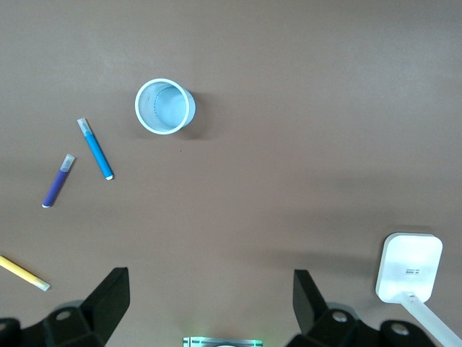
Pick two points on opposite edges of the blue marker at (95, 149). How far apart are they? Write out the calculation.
True size: about 13.4 cm
Edges: (80, 118), (110, 178)
Apparent size = sqrt((110 - 80)^2 + (178 - 118)^2) = 67 px
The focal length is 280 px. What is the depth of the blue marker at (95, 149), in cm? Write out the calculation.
Distance from the camera = focal length * true size / apparent size = 280 * 13.4 / 67 = 56.0 cm
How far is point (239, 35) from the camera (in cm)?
52.0
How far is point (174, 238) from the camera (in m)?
0.62
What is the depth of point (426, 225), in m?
0.60
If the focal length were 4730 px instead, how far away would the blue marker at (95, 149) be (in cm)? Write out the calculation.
Distance from the camera = focal length * true size / apparent size = 4730 * 13.4 / 67 = 946.0 cm
